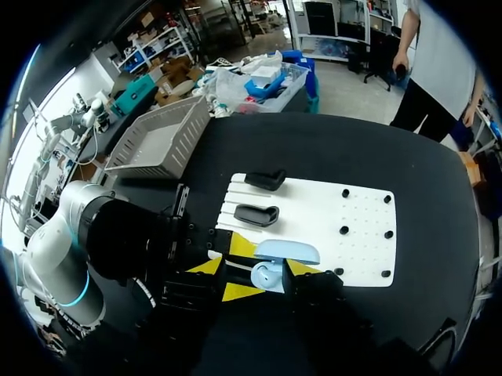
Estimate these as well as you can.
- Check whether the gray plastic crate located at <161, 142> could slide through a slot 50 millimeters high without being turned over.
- No
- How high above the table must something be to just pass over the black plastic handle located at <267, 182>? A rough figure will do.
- 42 millimeters
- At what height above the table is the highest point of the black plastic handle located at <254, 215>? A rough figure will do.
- 43 millimeters
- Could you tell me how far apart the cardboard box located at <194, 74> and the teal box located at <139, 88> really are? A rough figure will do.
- 1682 millimeters
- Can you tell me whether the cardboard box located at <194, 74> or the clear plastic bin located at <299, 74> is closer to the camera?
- The clear plastic bin
